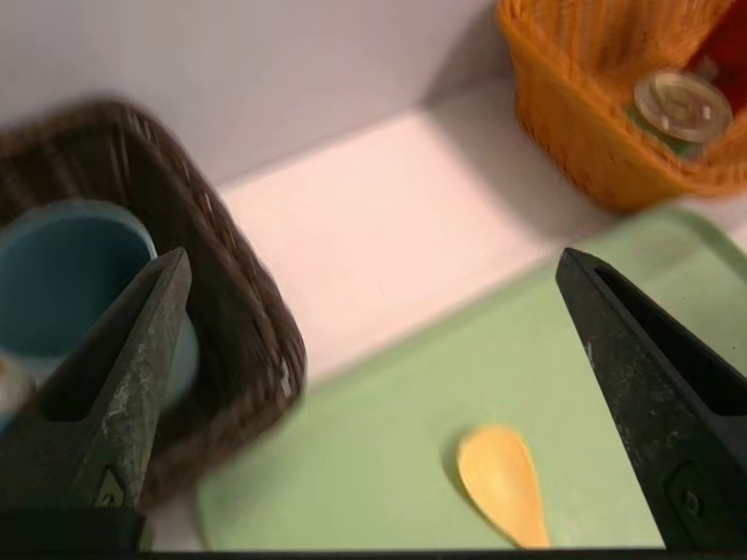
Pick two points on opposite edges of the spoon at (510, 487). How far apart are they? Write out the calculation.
Physical span ~ 3.8 cm
Endpoints: (471, 497), (537, 481)
Apparent span = sqrt((537 - 471)**2 + (497 - 481)**2) = 68 px
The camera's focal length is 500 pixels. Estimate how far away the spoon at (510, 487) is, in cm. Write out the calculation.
Depth = focal length * physical span / apparent span = 500 * 3.8 / 68 = 27.9 cm
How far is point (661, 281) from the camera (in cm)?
32.8
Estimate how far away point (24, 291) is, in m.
0.213
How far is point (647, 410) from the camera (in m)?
0.086
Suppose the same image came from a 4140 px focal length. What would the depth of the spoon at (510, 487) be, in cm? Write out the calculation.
Depth = focal length * physical span / apparent span = 4140 * 3.8 / 68 = 231.4 cm
